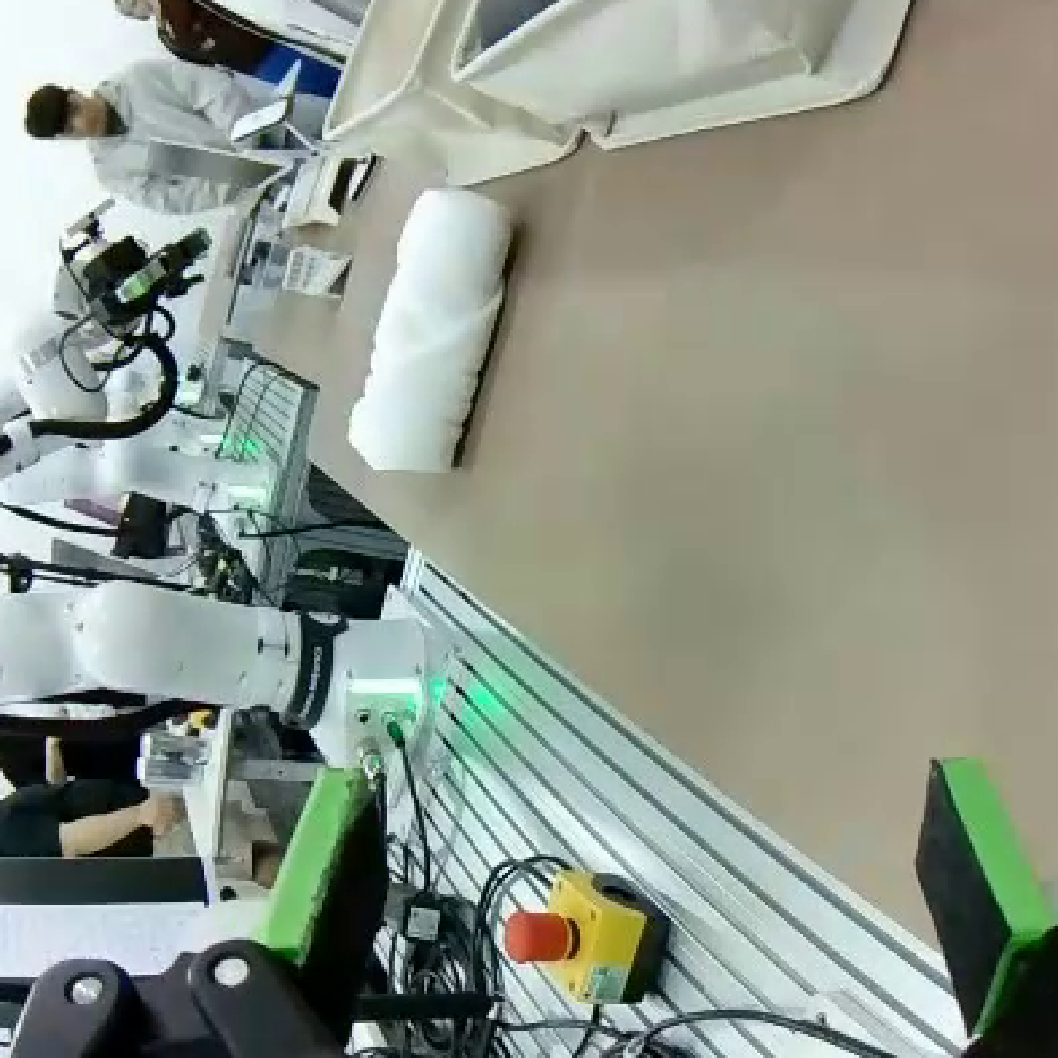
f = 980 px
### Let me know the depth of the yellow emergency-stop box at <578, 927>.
It's 64.6 centimetres away.

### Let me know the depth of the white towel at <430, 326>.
It's 67.6 centimetres away.

